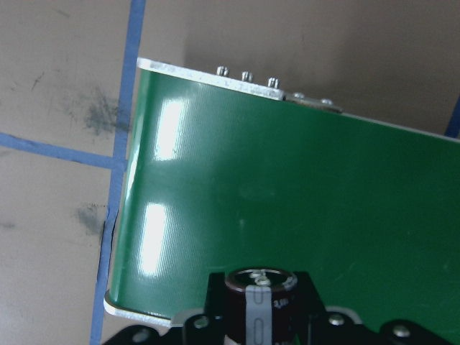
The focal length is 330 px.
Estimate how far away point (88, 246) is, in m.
0.29
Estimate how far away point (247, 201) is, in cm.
19.6
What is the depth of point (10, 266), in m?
0.30
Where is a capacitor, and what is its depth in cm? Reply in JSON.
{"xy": [261, 292], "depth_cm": 12.5}
